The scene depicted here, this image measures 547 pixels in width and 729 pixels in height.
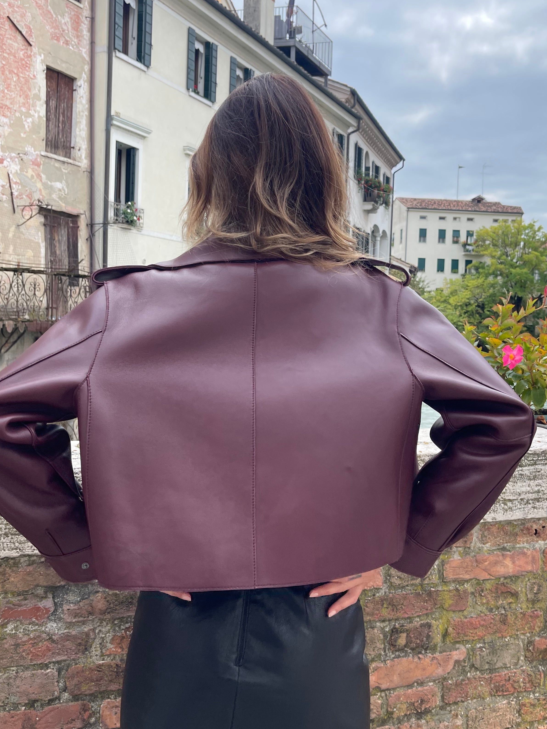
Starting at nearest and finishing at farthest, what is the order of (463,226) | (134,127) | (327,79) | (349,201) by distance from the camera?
(349,201) < (134,127) < (327,79) < (463,226)

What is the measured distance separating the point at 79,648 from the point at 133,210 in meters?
14.3

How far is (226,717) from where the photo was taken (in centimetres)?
114

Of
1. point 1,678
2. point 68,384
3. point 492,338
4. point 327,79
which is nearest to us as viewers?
point 68,384

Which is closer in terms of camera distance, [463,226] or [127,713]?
[127,713]

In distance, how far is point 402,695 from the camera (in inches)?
78.0

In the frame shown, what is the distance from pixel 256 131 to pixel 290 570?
2.44ft

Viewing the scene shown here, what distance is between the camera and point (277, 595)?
115cm

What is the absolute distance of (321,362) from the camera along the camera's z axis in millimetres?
1103

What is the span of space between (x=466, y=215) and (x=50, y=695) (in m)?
72.7

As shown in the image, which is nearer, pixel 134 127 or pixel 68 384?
pixel 68 384

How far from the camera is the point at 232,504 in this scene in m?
1.09

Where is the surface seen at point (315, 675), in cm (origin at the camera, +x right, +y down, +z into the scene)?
(7, 51, 115)

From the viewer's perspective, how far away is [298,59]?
24347 mm

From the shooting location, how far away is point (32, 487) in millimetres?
1174

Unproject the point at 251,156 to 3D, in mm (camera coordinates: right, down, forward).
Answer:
(-38, -367, 1194)

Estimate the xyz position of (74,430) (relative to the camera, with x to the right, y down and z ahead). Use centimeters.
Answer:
(-307, 102, 1059)

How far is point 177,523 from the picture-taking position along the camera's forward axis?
1086 millimetres

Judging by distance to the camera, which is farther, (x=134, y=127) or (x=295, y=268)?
(x=134, y=127)

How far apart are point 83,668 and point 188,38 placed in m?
16.8

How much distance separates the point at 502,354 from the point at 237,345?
1.61 m

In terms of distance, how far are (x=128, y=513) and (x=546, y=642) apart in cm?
159

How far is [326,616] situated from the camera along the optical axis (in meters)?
1.18
